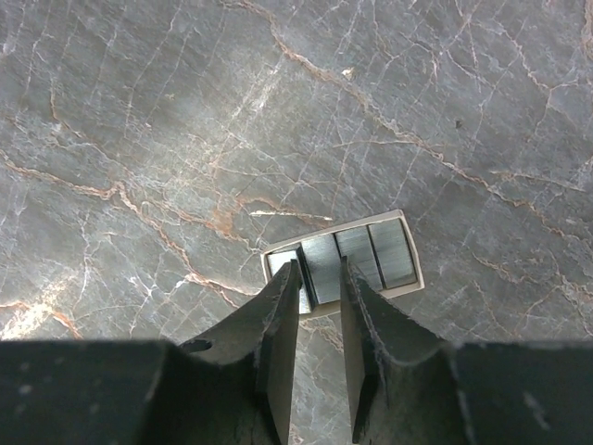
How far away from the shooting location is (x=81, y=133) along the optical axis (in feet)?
0.553

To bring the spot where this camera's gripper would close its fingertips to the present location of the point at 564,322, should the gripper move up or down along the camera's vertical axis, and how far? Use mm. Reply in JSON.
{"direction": "down", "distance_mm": 23}

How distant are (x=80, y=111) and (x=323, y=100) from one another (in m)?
0.099

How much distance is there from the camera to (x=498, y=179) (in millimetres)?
148

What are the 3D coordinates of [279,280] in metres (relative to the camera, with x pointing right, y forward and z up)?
(-0.005, 0.122, -0.018)

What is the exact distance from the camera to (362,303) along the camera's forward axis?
9.9 centimetres

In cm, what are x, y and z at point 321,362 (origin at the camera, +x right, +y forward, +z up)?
(1.1, 17.2, -6.0)

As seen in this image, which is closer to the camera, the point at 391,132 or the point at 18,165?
the point at 391,132

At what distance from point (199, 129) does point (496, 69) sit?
0.115 m

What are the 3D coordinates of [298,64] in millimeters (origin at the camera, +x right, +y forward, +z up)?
(1, 151, 60)

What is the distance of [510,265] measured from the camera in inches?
6.03

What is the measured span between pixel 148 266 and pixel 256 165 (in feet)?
0.211

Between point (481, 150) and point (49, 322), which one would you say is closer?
point (481, 150)

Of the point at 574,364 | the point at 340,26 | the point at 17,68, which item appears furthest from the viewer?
the point at 17,68

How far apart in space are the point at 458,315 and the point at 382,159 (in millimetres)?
71

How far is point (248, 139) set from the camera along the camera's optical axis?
0.159 m

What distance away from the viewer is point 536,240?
150mm

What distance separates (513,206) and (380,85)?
6.9cm

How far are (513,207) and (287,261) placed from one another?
9.0 centimetres

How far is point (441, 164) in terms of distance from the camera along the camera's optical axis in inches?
5.91

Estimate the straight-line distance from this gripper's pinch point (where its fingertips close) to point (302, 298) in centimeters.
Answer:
2.1

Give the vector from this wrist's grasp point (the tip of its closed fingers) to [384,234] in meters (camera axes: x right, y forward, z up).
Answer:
(0.026, 0.007, 0.013)

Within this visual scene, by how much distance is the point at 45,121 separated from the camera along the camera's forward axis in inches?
6.69

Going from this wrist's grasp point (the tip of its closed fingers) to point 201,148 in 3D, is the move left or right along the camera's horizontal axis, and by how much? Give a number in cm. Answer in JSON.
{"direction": "left", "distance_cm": 4.6}

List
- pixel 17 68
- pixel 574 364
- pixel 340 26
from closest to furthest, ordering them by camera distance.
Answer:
pixel 574 364 < pixel 340 26 < pixel 17 68

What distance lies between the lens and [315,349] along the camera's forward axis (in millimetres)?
171

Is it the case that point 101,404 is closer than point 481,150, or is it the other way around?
point 101,404
